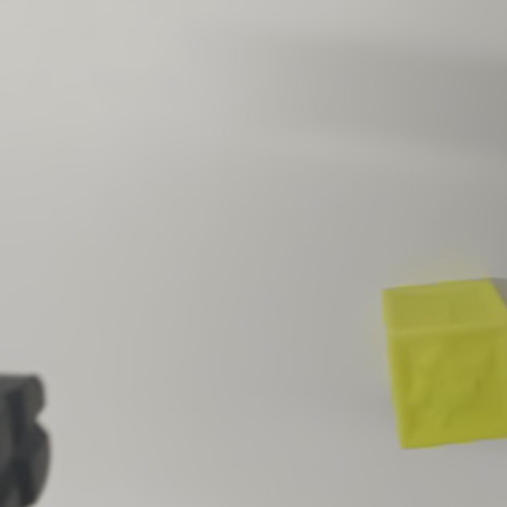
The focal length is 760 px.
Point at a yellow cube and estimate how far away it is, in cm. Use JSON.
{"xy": [453, 340], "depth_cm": 32.1}
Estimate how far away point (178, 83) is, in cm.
34.5
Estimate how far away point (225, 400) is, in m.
0.381
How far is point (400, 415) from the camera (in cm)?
33.0
